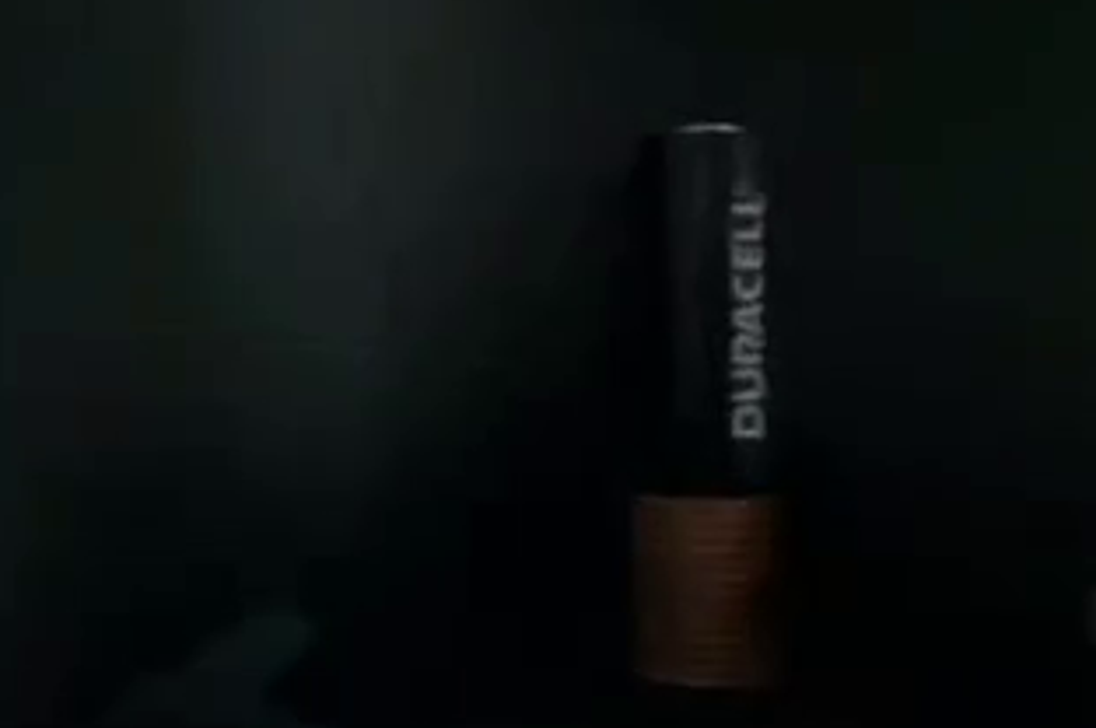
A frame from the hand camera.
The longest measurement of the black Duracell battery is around 5 centimeters.
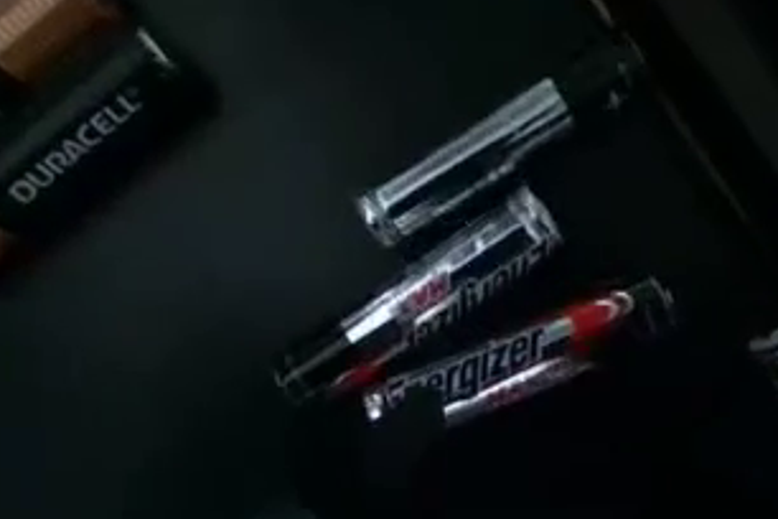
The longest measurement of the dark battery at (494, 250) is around 4 centimeters.
